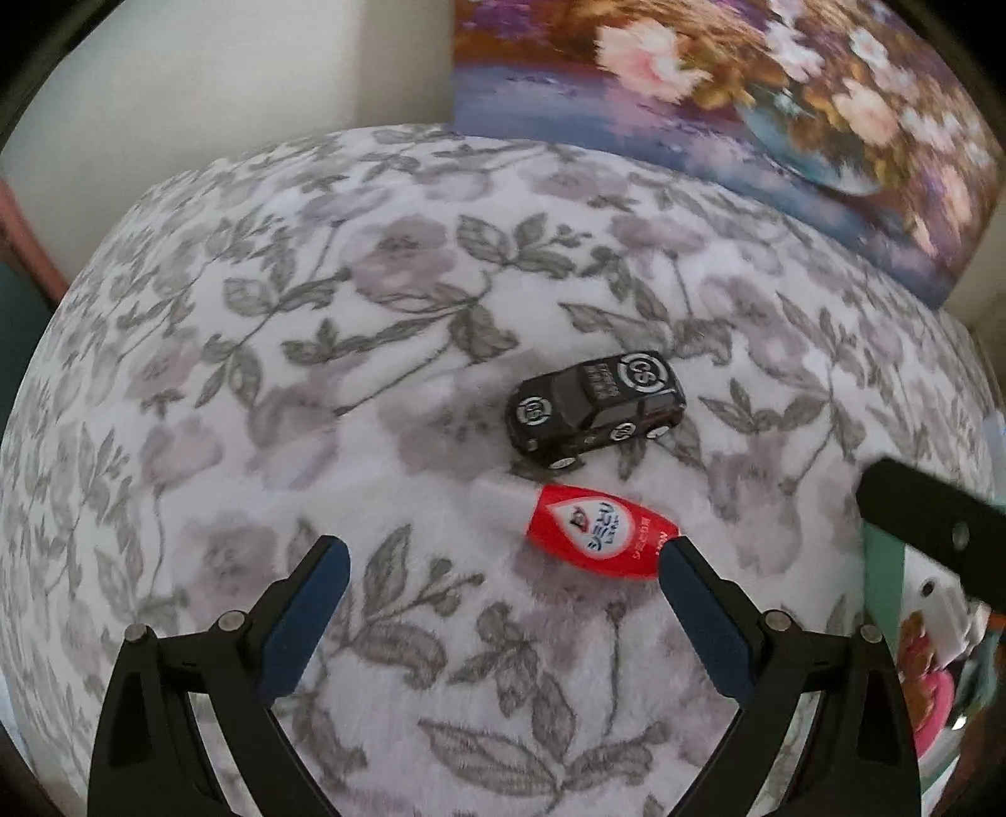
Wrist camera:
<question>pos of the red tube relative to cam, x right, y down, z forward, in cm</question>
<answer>[3.1, 3.3, 12.1]</answer>
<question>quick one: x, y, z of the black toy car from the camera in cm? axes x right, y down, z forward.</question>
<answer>[3.3, -0.9, 13.3]</answer>
